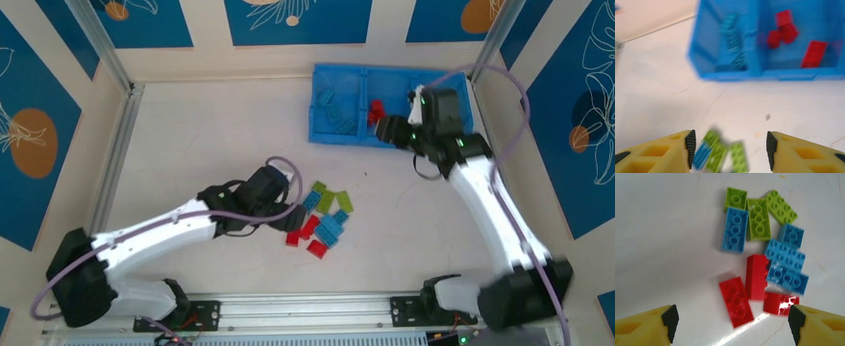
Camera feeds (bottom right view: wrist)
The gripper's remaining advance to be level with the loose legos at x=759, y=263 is 10 cm.
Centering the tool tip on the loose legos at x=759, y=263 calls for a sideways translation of 4 cm right.
